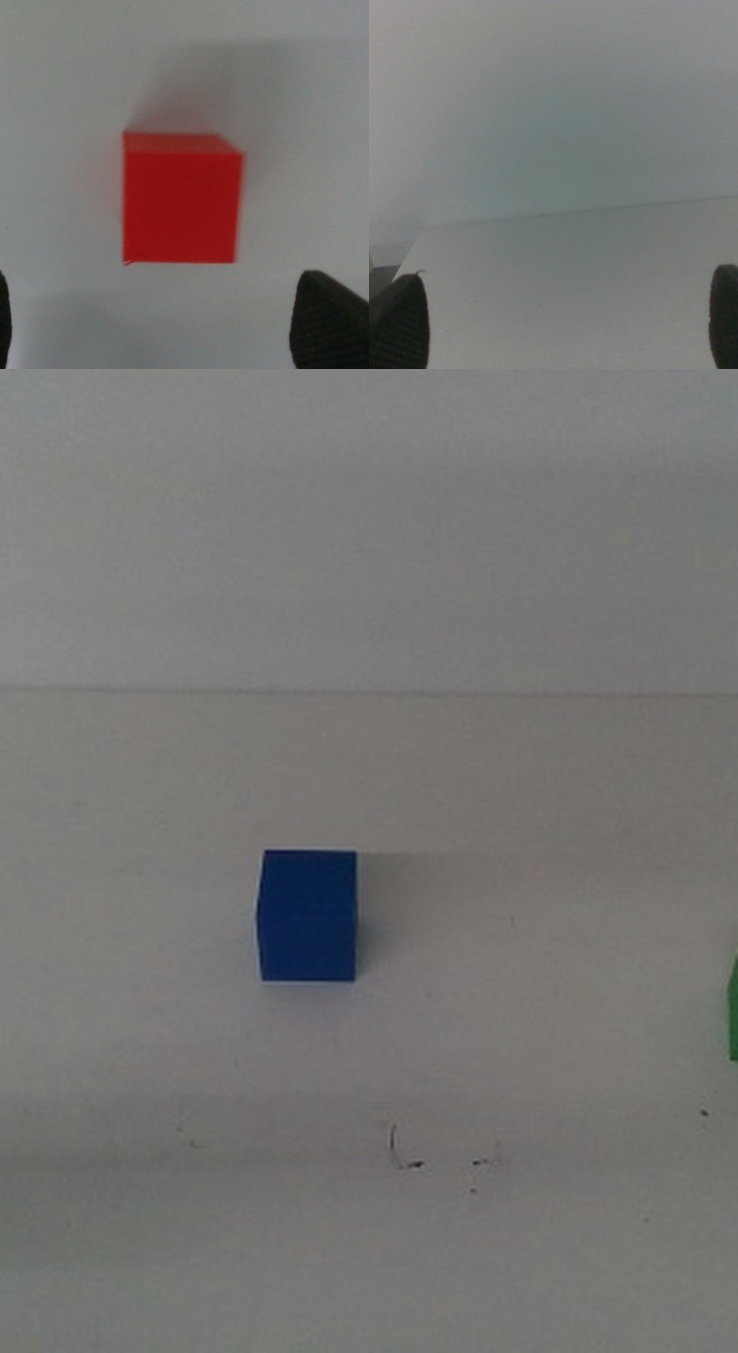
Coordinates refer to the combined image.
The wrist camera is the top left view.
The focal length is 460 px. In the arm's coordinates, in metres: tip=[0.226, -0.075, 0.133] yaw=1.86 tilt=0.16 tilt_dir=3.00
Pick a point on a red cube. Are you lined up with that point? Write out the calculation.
Red cube: pixel (180, 198)
Going straight down, the gripper lands at: (129, 230)
Error right in the picture ≈ 0.020 m
Error up in the picture ≈ 0.013 m
Picture right, in the arm's axes = (cos(yaw), sin(yaw)) = (cos(1.86), sin(1.86)) = (-0.285, 0.958)
Picture up, in the arm's axes = (-sin(yaw), cos(yaw)) = (-0.958, -0.285)
Move = error right × picture right + error up × picture up = 0.020 × (-0.285, 0.958) + 0.013 × (-0.958, -0.285) = (-0.018, 0.015) m
New position = tip + move = (0.226, -0.075) + (-0.018, 0.015) = (0.208, -0.060) m
Distance to move = √((-0.018)² + 0.015²) = 0.023 m
Lined up (within 0.02 m)? 0.023 ≥ 0.02, so no
